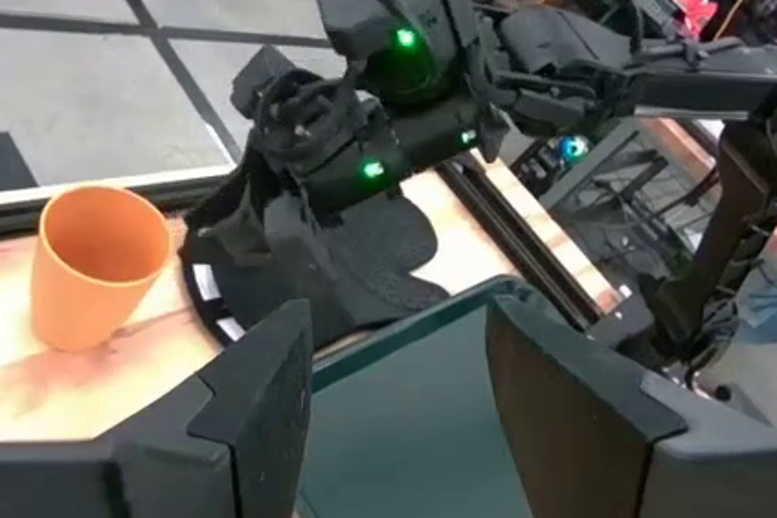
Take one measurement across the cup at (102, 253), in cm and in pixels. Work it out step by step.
Actual size ≈ 11.3 cm
Edges: (88, 348), (112, 188)
Size in pixels = √((112 - 88)² + (348 - 188)²) = 162 px
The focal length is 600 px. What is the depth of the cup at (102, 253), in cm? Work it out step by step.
Depth = focal length · actual size / size in pixels = 600 · 11.3 / 162 = 41.9 cm
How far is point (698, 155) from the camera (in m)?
1.81
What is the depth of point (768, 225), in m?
0.51
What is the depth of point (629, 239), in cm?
267.0
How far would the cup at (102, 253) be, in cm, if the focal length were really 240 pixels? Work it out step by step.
Depth = focal length · actual size / size in pixels = 240 · 11.3 / 162 = 16.7 cm
